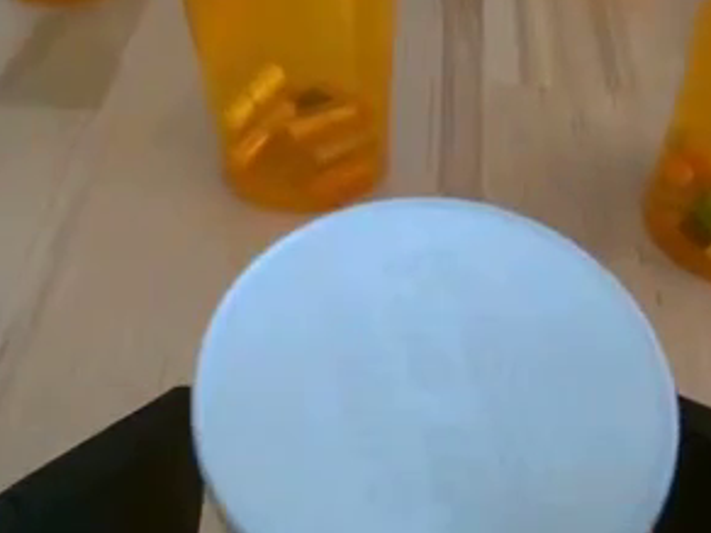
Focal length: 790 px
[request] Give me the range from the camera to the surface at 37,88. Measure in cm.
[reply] Approximately 20.2 cm.
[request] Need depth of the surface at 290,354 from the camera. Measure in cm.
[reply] Approximately 7.5 cm.
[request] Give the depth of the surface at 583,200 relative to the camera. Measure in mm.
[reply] Approximately 176 mm.
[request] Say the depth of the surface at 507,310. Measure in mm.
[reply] Approximately 79 mm.
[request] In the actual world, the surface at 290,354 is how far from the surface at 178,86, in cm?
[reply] Approximately 14.3 cm.
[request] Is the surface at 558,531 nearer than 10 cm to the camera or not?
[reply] Yes.
